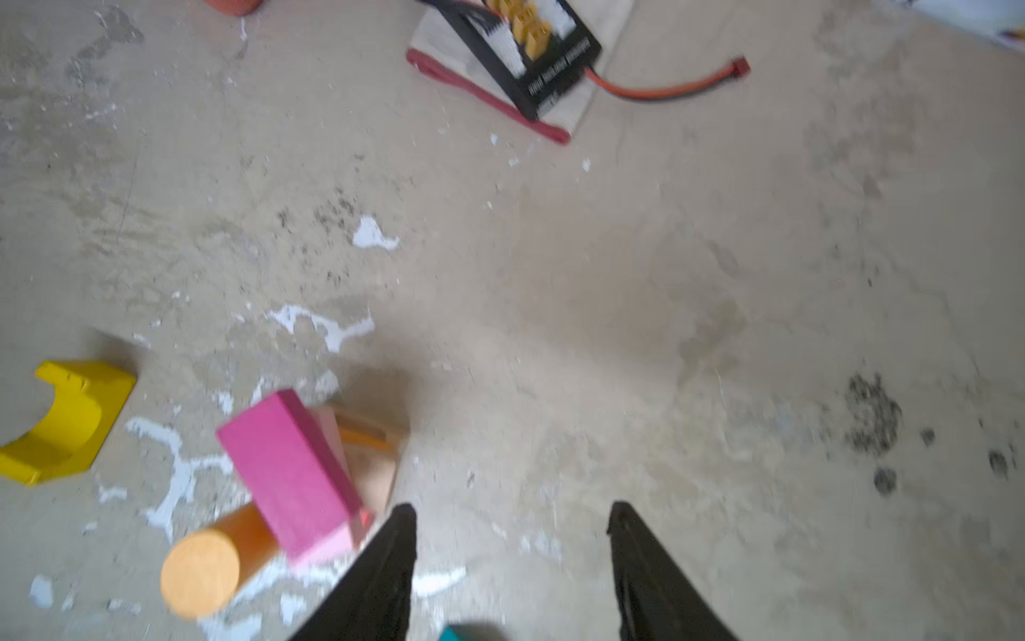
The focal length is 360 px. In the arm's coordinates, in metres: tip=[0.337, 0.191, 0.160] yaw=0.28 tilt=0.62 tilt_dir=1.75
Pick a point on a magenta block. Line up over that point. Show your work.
Magenta block: pixel (307, 501)
Spot straight below the gripper: (492, 435)
Error right in the picture ≈ -0.077 m
Error up in the picture ≈ -0.011 m
Picture right, in the arm's axes = (cos(yaw), sin(yaw)) = (cos(0.28), sin(0.28)) = (0.961, 0.276)
Picture up, in the arm's axes = (-sin(yaw), cos(yaw)) = (-0.276, 0.961)
Move = error right · picture right + error up · picture up = -0.077 · (0.961, 0.276) + (-0.011) · (-0.276, 0.961) = (-0.071, -0.032) m
New position = tip + move = (0.337, 0.191) + (-0.071, -0.032) = (0.266, 0.159) m
Length of the move = √((-0.071)² + (-0.032)²) = 0.078 m
Lined up to begin with (within 0.02 m)? 0.078 ≥ 0.02, so no
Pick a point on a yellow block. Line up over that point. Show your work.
Yellow block: pixel (94, 385)
Spot straight below the gripper: (492, 435)
Error right in the picture ≈ -0.225 m
Error up in the picture ≈ 0.031 m
Picture right, in the arm's axes = (cos(yaw), sin(yaw)) = (cos(0.28), sin(0.28)) = (0.961, 0.276)
Picture up, in the arm's axes = (-sin(yaw), cos(yaw)) = (-0.276, 0.961)
Move = error right · picture right + error up · picture up = -0.225 · (0.961, 0.276) + 0.031 · (-0.276, 0.961) = (-0.225, -0.032) m
New position = tip + move = (0.337, 0.191) + (-0.225, -0.032) = (0.112, 0.159) m
Length of the move = √((-0.225)² + (-0.032)²) = 0.227 m
Lined up to begin with (within 0.02 m)? 0.227 ≥ 0.02, so no
